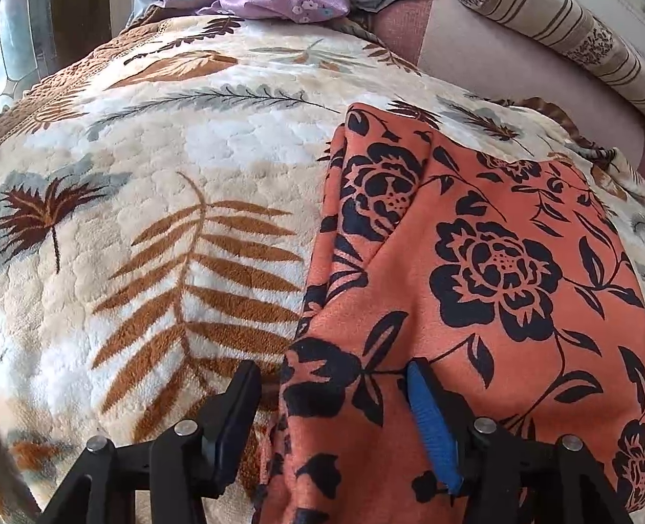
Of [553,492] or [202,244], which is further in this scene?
[202,244]

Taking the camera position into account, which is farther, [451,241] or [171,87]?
[171,87]

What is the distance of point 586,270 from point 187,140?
0.948 feet

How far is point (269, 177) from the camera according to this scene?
0.205 metres

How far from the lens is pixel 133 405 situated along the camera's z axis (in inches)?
3.84

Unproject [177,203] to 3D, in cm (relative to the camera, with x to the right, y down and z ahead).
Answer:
(-8.6, -3.6, 17.1)

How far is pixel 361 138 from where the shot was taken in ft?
0.530

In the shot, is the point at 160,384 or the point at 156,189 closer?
the point at 160,384

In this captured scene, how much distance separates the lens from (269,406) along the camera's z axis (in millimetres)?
116

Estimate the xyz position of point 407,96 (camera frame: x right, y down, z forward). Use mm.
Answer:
(108, -216, 359)

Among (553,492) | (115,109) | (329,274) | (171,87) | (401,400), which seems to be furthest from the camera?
(171,87)

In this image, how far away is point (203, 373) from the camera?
115 mm

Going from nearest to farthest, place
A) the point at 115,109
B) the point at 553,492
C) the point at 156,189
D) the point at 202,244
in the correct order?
the point at 553,492 → the point at 202,244 → the point at 156,189 → the point at 115,109

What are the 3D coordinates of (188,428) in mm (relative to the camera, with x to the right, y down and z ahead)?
(-36, 43, 70)

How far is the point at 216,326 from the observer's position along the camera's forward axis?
0.424 feet

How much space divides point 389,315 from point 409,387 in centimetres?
2.7

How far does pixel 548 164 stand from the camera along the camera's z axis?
210 mm

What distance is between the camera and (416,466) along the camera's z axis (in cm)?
7.9

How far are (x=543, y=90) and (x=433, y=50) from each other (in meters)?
0.235

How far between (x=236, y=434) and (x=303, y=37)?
0.543 m

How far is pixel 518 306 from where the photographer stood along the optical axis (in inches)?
4.76

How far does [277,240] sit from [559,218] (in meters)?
0.182

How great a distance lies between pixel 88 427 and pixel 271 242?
12.9cm
